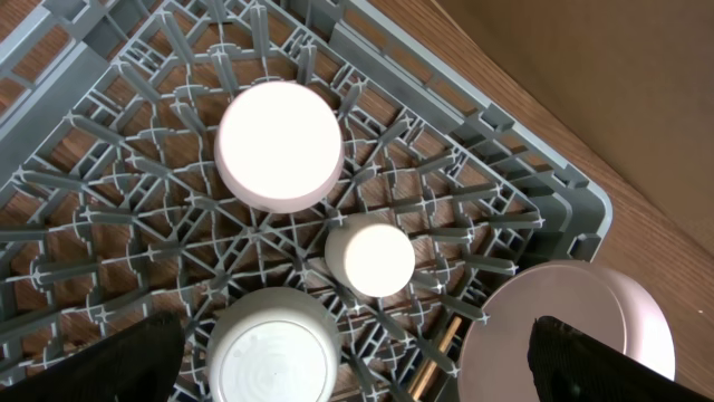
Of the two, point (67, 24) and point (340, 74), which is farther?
point (340, 74)

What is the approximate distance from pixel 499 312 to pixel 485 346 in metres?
0.035

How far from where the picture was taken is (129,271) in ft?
1.116

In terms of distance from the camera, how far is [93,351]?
0.225ft

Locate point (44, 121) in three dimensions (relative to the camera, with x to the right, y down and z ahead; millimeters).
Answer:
(-276, -71, 314)

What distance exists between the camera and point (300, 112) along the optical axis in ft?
0.990

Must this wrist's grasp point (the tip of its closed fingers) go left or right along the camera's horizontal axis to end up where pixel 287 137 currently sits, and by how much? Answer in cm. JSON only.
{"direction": "left", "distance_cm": 5.7}

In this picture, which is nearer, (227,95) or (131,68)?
(131,68)

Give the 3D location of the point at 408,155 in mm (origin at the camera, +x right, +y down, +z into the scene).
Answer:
(57, -52, 408)

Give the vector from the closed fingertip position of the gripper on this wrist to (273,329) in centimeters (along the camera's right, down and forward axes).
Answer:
(-6.5, 6.6, 18.7)

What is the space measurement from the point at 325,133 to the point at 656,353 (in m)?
0.280

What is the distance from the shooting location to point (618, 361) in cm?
6.8

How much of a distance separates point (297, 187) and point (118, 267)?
0.195m

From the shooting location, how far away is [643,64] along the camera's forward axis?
1.077 feet

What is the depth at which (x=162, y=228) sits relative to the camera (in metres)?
0.347

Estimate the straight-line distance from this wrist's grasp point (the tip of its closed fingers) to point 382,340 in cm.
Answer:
30.7

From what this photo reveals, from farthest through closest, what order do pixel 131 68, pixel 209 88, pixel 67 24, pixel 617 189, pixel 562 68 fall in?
pixel 617 189 → pixel 562 68 → pixel 209 88 → pixel 131 68 → pixel 67 24

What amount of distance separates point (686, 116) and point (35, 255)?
2.044 feet

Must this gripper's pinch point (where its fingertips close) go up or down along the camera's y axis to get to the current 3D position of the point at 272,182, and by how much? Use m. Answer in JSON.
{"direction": "up", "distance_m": 0.050}

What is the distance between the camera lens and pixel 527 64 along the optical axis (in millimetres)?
430

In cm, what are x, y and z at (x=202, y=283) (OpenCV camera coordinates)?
(-14.9, 7.7, 34.6)

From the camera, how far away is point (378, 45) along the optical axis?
34.8 cm

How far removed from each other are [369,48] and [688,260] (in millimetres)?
519

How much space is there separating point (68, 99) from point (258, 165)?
0.193 meters

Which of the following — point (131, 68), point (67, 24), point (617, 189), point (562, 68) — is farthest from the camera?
point (617, 189)

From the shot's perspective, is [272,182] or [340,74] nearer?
[272,182]

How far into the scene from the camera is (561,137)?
0.464 metres
